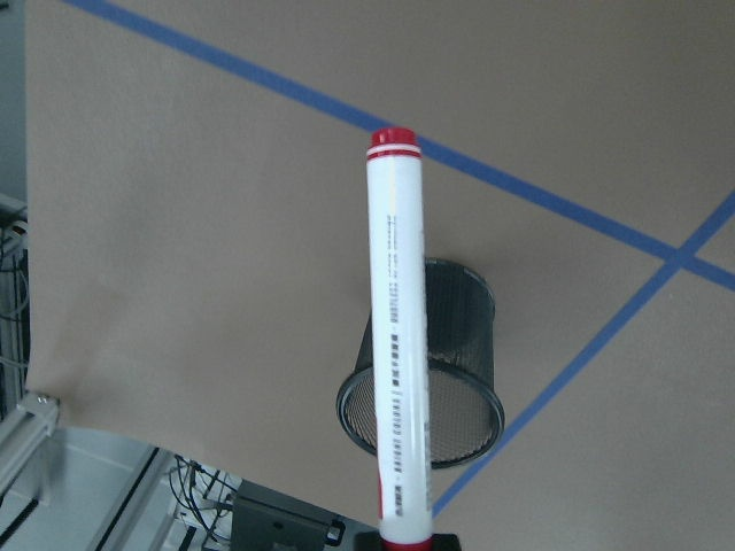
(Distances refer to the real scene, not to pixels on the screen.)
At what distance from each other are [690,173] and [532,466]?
0.941ft

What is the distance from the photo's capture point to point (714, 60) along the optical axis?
0.26 metres

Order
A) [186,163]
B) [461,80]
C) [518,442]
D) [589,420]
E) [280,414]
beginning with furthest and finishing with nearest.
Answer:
1. [280,414]
2. [518,442]
3. [589,420]
4. [186,163]
5. [461,80]

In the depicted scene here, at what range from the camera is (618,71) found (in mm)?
269

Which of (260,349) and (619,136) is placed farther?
(260,349)

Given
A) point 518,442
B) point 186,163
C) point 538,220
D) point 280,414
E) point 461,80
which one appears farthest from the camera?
point 280,414

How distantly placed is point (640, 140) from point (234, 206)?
251 mm

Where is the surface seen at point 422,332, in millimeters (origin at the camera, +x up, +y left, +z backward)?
(-14, -14, -136)

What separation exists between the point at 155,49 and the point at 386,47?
136mm

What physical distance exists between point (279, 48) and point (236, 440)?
0.38m

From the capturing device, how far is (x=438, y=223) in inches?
13.47

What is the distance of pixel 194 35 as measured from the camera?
0.984 feet

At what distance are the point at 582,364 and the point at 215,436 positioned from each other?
35.4 cm

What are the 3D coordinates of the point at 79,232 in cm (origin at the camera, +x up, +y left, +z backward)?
(3.5, 21.9, -40.5)

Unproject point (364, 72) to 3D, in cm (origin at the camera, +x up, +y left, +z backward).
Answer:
(11.3, 0.2, -29.4)

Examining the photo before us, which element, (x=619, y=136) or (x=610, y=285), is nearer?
(x=619, y=136)

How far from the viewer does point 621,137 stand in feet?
0.94

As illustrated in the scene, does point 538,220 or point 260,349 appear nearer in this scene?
point 538,220

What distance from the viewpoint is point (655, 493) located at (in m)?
0.46

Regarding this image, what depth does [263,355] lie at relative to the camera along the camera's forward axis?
44.9 centimetres

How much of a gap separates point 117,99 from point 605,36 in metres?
0.28

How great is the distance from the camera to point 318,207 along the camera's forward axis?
35.2cm

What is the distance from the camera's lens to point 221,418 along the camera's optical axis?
0.51m
